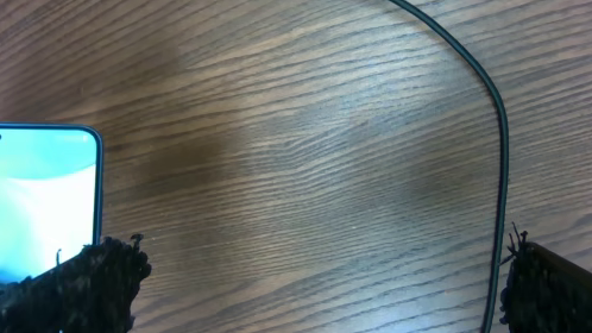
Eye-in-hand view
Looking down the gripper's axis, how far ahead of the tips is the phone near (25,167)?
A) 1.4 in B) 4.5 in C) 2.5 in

C) 2.5 in

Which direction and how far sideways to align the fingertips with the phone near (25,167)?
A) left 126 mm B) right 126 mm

A) left 126 mm

